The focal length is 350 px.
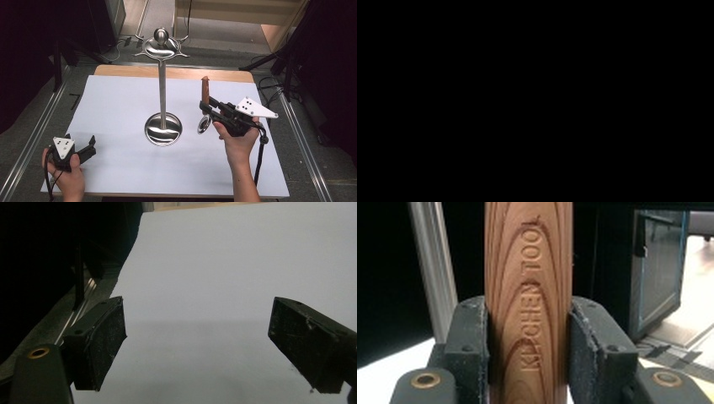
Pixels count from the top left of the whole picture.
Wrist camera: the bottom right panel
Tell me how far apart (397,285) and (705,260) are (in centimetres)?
271.0

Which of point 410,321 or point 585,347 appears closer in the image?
point 585,347

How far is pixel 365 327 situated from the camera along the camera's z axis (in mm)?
1194

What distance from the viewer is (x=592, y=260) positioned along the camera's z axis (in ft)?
4.993

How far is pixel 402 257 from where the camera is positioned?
124.4cm

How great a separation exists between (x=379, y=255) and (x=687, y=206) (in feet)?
3.303

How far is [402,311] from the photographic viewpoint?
1.285 metres

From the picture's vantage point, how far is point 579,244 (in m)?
1.514

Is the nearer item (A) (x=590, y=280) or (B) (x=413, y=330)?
(B) (x=413, y=330)

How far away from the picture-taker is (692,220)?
2.991 meters

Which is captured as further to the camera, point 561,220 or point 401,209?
point 401,209

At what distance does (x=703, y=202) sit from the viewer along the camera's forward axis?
104.6 cm

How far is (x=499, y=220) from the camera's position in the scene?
9.0 centimetres

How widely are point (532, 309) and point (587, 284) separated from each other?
4.937 feet

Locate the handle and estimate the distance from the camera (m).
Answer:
[528,285], 0.091 m

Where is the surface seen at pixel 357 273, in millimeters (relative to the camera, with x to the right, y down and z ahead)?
(-607, -104, 1139)

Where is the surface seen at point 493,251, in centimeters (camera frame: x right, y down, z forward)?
(-1.1, -1.3, 9.2)
